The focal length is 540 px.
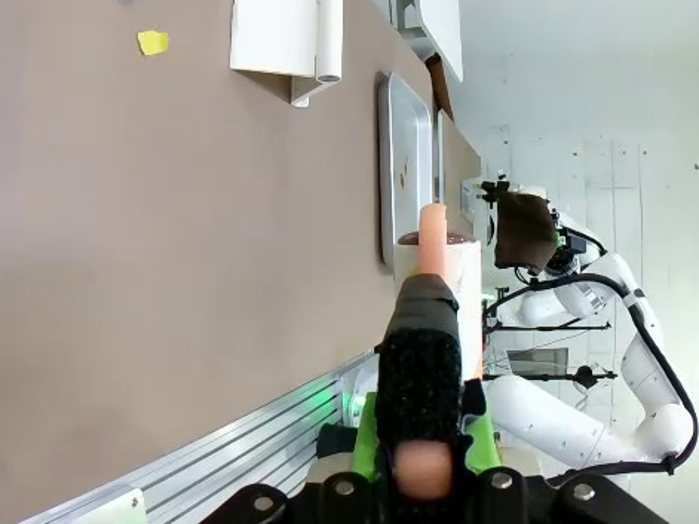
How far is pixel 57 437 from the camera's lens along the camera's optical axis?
0.984ft

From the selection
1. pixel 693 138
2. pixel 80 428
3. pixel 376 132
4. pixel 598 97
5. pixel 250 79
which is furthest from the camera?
pixel 598 97

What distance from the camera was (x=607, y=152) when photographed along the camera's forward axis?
11.512 ft

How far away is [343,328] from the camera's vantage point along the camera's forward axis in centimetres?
75.6

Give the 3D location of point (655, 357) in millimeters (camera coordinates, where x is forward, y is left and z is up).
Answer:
(972, -624, -200)

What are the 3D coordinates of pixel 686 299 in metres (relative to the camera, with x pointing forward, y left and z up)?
(3.268, -2.356, -0.277)

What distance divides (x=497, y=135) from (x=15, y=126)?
3936mm

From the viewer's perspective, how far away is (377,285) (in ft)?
2.93

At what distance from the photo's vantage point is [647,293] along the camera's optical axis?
11.157ft

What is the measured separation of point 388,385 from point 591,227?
152.71 inches

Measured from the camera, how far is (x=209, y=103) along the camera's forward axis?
0.46 metres

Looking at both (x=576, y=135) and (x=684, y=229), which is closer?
(x=684, y=229)

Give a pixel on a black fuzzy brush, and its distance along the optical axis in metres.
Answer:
(422, 364), 0.116 metres

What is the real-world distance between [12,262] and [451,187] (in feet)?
7.33

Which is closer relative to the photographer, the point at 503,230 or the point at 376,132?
the point at 376,132

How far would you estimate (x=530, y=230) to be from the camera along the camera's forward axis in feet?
3.23

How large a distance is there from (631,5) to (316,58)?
3.09 metres

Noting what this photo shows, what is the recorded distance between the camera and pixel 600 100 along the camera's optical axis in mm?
3506
